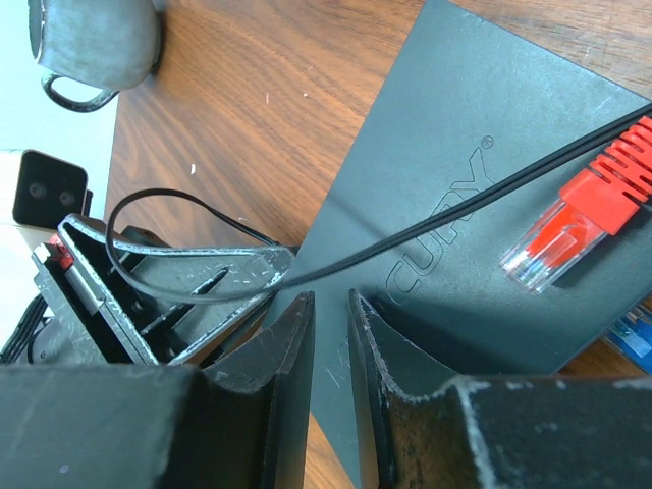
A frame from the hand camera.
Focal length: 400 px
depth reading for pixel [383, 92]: 138 millimetres.
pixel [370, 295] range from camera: 148 millimetres.
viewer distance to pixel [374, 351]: 87 millimetres.
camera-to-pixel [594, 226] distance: 86 millimetres.
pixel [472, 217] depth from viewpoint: 117 millimetres.
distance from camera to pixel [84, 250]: 196 millimetres.
